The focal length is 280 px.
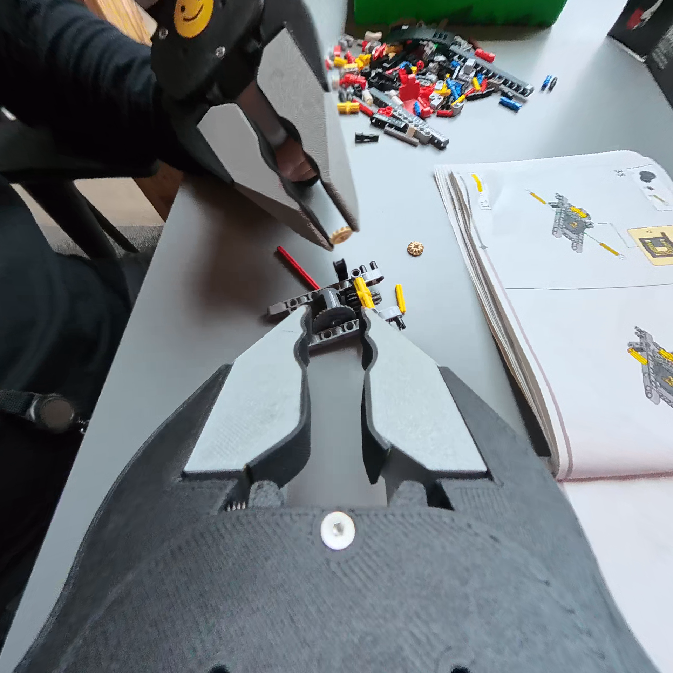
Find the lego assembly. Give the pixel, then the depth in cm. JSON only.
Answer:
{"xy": [340, 306], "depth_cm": 18.2}

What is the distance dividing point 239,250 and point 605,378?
26.8 cm

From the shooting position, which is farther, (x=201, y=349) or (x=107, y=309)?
(x=107, y=309)

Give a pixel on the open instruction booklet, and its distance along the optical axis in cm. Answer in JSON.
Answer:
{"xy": [568, 313], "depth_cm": 19.3}

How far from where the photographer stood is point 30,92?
0.851 ft

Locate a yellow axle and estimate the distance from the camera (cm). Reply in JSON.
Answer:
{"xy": [400, 298], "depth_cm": 20.8}

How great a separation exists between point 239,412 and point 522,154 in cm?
34.8

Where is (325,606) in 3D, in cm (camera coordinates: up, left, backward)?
(-4.0, 0.2, -4.1)

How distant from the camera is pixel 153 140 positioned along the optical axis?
0.26 meters

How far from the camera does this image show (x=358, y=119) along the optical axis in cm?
30.5

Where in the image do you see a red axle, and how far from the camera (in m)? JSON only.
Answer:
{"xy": [297, 267], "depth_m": 0.221}

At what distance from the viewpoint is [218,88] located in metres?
0.15

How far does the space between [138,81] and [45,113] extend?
124mm

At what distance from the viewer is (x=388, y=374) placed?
0.09 m

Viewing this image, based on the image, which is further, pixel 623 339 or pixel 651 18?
pixel 651 18

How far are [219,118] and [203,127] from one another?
0.01 meters

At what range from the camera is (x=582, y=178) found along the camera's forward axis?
0.844ft

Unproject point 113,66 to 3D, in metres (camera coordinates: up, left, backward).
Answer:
(0.226, 0.187, -0.237)

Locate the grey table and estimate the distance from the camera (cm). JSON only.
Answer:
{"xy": [218, 225], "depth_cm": 24.7}

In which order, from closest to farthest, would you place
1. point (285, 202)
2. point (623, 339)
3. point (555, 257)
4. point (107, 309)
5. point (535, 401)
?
point (285, 202)
point (535, 401)
point (623, 339)
point (555, 257)
point (107, 309)

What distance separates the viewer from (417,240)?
9.24 inches

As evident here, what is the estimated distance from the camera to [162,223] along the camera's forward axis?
1.19 m
